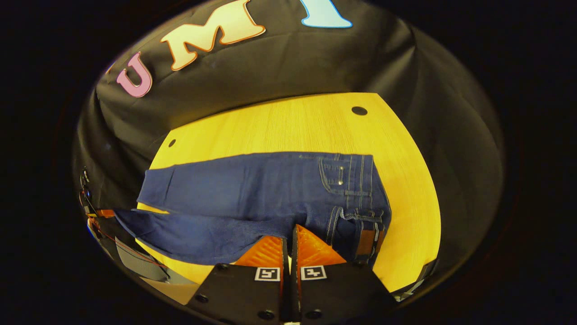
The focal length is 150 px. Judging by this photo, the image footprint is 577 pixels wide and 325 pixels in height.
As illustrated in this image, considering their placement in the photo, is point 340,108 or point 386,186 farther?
point 340,108

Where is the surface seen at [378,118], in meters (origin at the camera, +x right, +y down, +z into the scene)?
(0.301, -0.180, 0.398)

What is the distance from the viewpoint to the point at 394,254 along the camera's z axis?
17.5cm

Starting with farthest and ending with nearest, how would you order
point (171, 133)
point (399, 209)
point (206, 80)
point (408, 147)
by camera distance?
1. point (171, 133)
2. point (206, 80)
3. point (408, 147)
4. point (399, 209)

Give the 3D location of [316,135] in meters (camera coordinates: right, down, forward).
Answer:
(0.080, -0.099, 0.396)

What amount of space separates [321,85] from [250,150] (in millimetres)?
393

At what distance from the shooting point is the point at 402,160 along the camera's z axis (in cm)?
29.7

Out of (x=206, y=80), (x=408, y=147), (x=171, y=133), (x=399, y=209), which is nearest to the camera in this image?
(x=399, y=209)

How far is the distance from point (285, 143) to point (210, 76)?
430 mm

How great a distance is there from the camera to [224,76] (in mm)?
412

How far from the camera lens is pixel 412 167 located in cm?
27.8

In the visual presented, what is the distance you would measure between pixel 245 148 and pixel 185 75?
45.2cm

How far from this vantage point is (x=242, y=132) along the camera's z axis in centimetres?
46.1

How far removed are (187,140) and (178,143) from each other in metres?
0.07

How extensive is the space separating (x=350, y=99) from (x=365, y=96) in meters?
0.08

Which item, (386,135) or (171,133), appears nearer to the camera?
(386,135)

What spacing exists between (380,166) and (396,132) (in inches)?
6.64

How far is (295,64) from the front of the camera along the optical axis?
39.4 centimetres

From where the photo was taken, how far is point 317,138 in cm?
38.9

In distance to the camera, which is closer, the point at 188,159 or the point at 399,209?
the point at 399,209

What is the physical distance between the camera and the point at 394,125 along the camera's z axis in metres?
0.37

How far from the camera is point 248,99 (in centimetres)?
52.7

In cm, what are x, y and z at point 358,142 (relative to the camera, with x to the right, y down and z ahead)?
(18.8, -7.3, 35.7)
